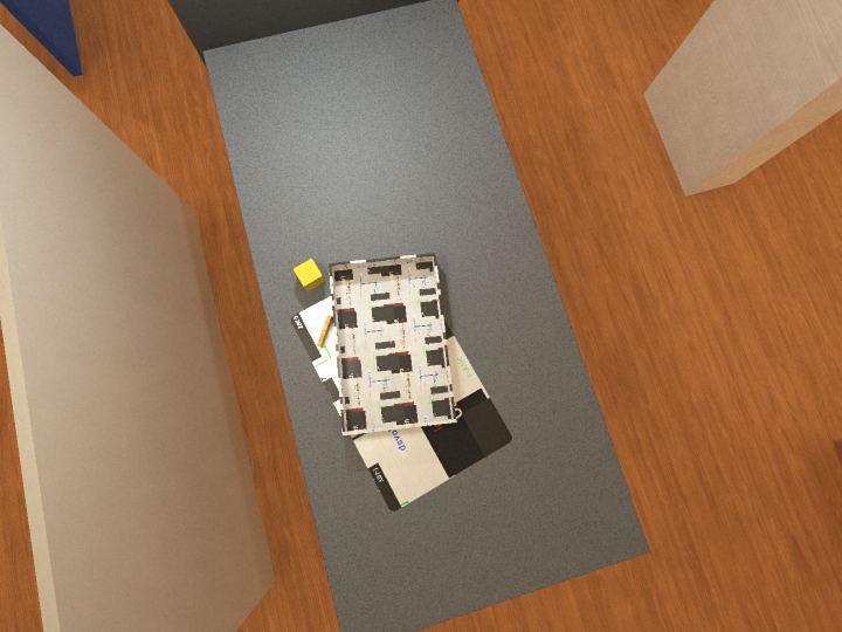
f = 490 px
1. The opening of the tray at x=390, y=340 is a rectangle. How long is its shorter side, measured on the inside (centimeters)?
18.8
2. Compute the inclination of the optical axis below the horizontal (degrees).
79
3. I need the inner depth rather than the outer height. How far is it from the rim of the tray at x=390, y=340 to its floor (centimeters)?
3.5
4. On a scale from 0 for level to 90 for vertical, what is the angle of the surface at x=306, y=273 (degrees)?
0
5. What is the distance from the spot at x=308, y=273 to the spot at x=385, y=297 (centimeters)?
14.8
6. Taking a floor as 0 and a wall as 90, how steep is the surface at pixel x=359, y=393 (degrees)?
0
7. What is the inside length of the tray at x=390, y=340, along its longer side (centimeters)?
29.9
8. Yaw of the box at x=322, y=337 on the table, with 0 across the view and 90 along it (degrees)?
73
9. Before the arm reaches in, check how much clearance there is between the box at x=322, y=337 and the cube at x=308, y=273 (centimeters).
6.3
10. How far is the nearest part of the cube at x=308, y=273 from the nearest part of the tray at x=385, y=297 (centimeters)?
1.3
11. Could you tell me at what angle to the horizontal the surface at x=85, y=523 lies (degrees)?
90
